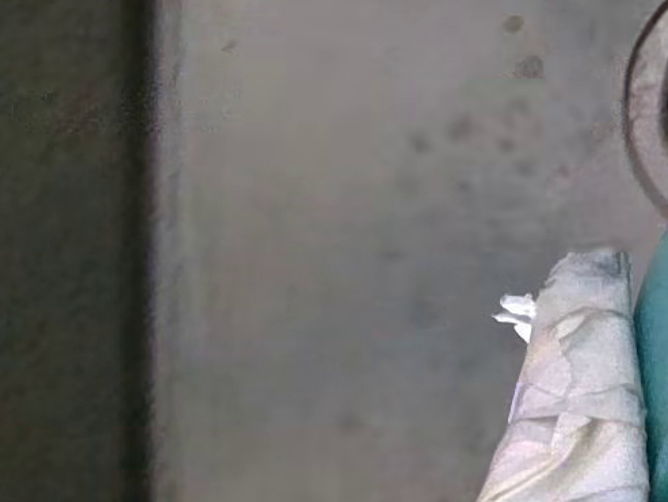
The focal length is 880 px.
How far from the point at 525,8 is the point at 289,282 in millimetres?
142

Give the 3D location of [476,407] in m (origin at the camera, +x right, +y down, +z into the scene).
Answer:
(0.057, 0.063, 0.351)

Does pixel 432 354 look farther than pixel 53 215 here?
Yes

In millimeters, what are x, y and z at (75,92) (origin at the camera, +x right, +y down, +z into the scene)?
(-69, -43, 272)

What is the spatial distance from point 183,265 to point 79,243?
7.6cm

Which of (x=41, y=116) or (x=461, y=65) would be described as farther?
(x=461, y=65)

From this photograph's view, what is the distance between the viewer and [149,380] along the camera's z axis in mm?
341

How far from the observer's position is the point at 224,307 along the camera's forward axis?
352 mm

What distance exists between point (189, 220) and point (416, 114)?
9.4 cm

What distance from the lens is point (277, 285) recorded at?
0.35 meters

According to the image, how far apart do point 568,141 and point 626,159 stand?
0.03 meters

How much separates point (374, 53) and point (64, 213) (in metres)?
0.14

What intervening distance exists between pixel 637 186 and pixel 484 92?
0.240 ft

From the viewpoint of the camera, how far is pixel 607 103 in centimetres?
35.0

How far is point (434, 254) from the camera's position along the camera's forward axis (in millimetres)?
352

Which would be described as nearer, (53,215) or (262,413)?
(53,215)

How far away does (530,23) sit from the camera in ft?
1.15

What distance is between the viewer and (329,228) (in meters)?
0.35

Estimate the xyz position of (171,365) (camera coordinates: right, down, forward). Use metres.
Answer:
(-0.058, 0.043, 0.349)

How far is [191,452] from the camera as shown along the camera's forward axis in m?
0.35

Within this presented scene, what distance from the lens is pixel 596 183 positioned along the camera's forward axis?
0.35 metres
